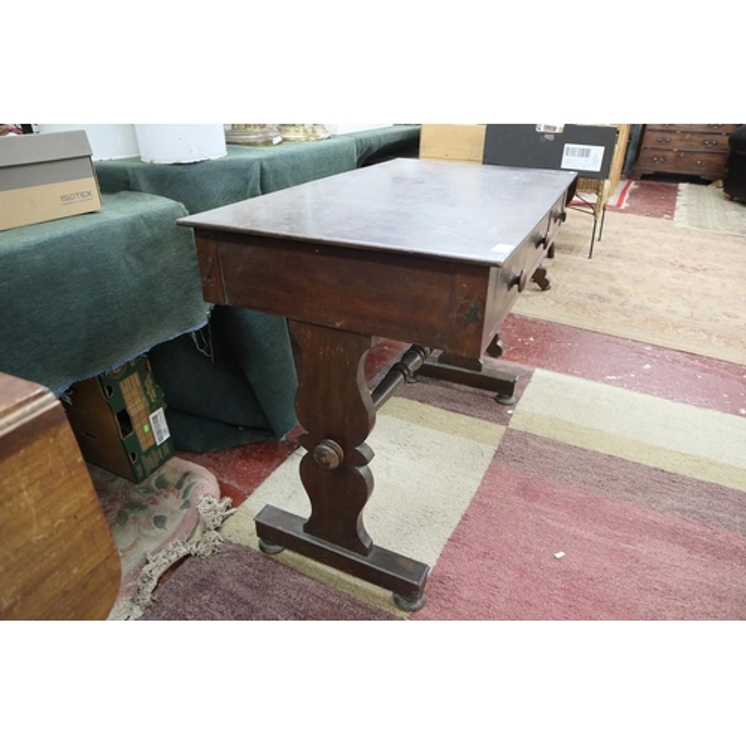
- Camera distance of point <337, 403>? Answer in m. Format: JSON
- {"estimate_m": 1.46}
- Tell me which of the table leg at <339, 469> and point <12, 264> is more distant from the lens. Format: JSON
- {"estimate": "table leg at <339, 469>"}
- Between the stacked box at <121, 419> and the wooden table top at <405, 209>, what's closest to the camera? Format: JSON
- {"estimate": "wooden table top"}
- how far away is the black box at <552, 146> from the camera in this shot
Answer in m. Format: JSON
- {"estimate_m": 3.07}
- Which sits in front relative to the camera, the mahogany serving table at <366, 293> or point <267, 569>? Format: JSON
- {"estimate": "mahogany serving table at <366, 293>"}
